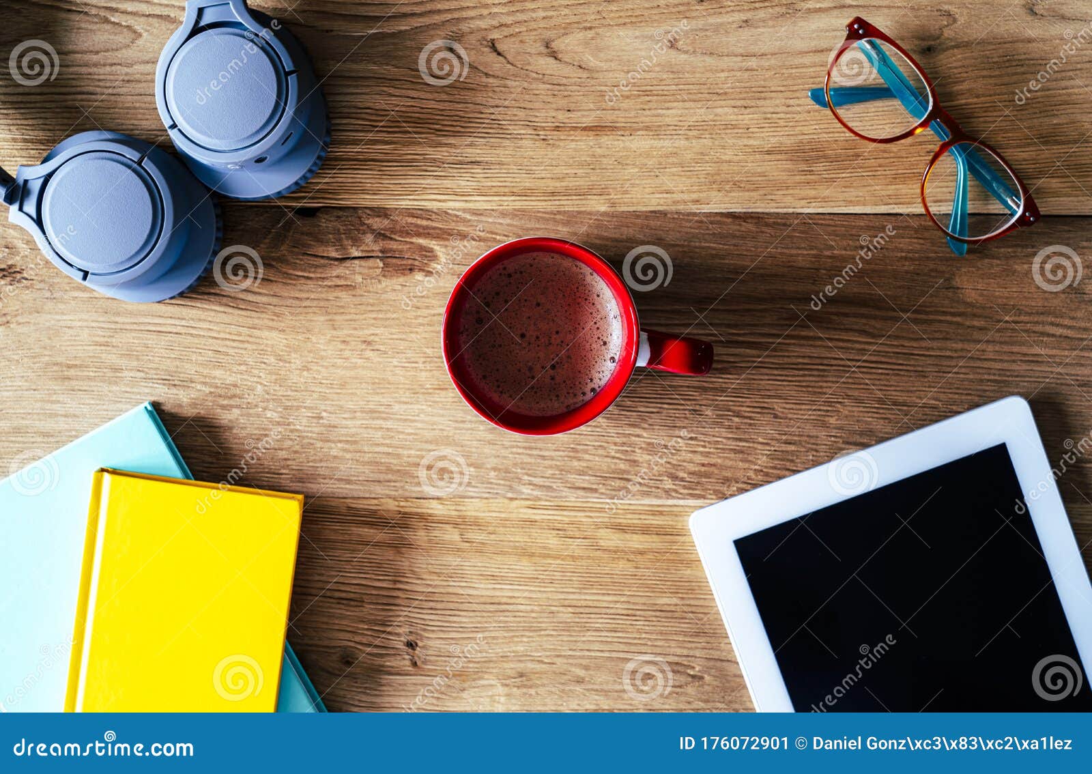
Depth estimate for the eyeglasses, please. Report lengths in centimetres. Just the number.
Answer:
46.5
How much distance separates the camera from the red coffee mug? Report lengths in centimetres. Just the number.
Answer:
42.6
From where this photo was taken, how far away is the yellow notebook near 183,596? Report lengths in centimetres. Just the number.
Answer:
46.5
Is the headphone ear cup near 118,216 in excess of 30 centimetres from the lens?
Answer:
yes
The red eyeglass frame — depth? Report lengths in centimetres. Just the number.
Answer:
46.0
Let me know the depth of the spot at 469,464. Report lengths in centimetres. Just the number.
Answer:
47.6
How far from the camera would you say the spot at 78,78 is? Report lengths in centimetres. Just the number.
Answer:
47.1
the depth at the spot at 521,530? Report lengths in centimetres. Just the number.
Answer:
47.8
